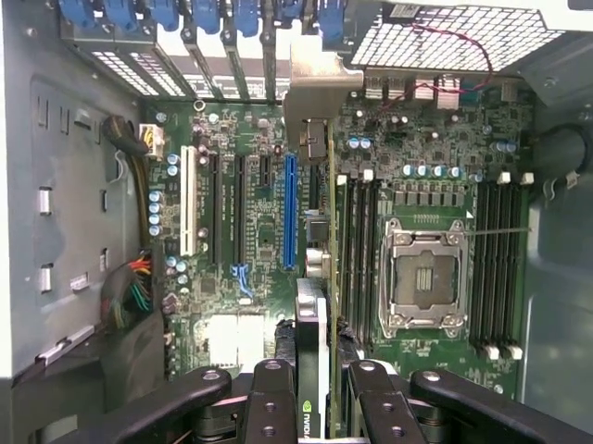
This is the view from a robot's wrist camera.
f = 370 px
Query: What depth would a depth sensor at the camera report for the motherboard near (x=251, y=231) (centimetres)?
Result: about 30.2 cm
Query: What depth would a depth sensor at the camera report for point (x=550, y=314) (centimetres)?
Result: about 28.9 cm
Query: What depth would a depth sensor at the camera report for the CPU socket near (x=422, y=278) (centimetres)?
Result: about 31.0 cm
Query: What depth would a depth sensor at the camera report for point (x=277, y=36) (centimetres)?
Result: about 19.0 cm
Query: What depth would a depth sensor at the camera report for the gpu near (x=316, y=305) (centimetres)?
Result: about 14.0 cm
